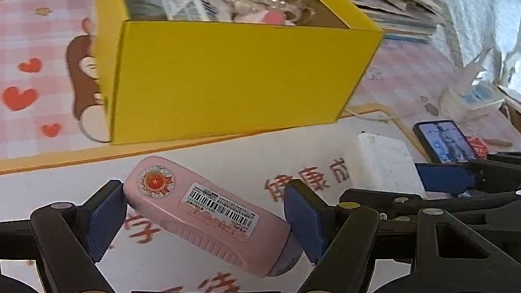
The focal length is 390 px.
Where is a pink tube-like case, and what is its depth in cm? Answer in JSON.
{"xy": [212, 215], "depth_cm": 13.4}
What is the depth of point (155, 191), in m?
0.14
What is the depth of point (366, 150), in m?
0.22
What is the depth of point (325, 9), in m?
0.40
